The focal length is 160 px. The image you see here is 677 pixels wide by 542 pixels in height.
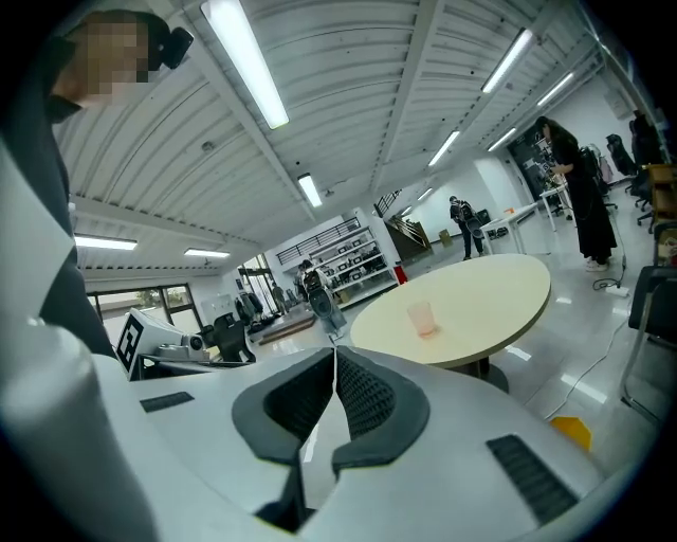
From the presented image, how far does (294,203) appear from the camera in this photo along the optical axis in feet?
11.232

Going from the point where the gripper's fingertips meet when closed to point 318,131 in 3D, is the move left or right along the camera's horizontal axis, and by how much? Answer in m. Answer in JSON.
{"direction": "left", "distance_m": 0.220}

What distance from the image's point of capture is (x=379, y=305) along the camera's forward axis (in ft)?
3.365

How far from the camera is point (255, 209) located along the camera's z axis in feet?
9.479

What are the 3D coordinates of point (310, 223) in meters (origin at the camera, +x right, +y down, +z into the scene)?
(-0.718, -1.191, 4.515)

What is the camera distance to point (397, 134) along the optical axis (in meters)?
2.137

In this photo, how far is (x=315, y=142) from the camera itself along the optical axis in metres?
2.016

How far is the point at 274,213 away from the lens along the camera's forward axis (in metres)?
3.402

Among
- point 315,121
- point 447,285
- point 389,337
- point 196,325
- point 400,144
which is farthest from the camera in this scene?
point 196,325

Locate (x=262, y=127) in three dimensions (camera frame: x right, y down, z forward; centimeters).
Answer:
(-83.8, -159.2, 141.7)

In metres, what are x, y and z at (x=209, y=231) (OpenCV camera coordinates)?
(-2.525, -0.681, 2.712)

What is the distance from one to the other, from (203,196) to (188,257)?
2181 millimetres

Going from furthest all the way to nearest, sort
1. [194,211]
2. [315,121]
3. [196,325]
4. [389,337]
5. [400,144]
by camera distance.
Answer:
[196,325] > [400,144] > [194,211] > [315,121] > [389,337]

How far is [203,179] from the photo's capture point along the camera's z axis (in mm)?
1599

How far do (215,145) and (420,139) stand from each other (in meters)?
3.702

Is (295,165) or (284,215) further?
(284,215)

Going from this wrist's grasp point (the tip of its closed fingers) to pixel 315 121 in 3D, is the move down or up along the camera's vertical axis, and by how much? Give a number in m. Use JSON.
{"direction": "up", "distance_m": 1.910}

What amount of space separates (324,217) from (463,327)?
4.448 metres

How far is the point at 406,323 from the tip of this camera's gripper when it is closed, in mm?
639

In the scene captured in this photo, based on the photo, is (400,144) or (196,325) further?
(196,325)

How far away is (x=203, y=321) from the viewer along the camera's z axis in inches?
139.07

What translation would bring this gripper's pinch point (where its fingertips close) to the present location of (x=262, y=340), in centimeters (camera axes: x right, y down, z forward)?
(-206.8, 210.3, 401.0)

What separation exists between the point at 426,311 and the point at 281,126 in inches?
90.67

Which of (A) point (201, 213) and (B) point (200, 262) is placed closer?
(A) point (201, 213)

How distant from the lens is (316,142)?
6.641 ft

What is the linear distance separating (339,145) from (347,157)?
0.395m

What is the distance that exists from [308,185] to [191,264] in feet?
12.275
